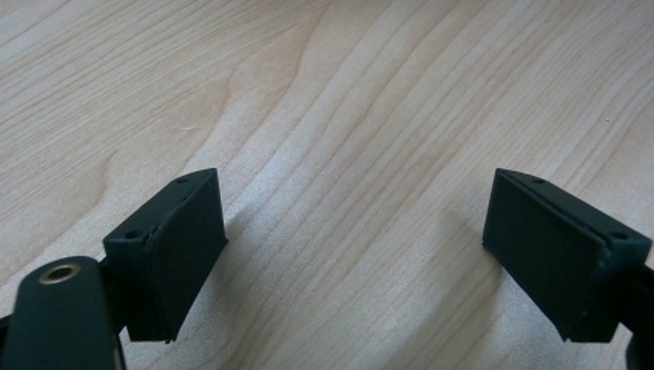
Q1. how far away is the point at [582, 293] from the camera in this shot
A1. 2.5 in

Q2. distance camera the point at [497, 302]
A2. 3.7 in

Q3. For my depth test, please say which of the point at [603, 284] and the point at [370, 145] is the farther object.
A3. the point at [370, 145]

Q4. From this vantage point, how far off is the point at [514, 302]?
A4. 3.7 in

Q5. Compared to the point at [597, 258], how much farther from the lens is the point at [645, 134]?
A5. 2.4 in

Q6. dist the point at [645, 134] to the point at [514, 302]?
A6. 3.3 in

